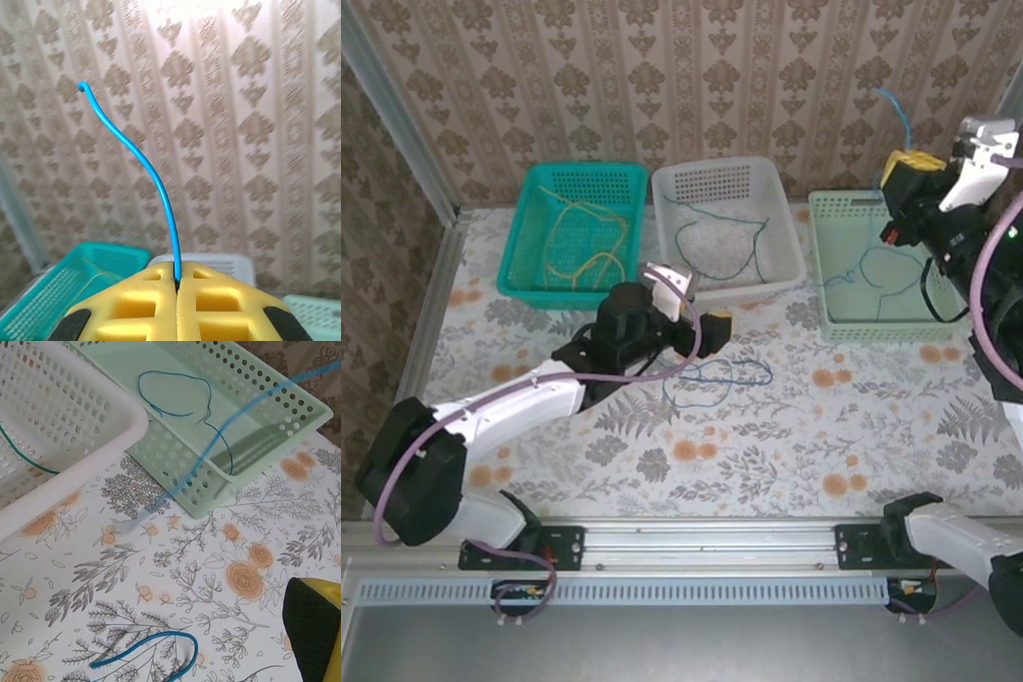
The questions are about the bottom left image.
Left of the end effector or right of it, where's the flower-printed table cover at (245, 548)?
I'd say right.
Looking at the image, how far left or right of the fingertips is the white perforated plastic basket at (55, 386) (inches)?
Should be 3.2 in left.
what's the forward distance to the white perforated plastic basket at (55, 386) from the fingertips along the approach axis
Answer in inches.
11.5 in.
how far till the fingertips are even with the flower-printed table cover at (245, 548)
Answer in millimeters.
233 mm from the fingertips.
